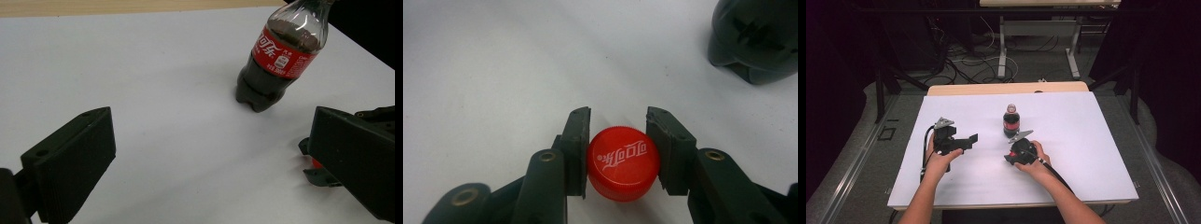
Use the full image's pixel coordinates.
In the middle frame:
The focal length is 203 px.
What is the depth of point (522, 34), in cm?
15.3
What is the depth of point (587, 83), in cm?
13.3
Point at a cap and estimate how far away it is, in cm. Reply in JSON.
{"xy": [622, 161], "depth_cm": 7.9}
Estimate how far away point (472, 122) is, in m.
0.128
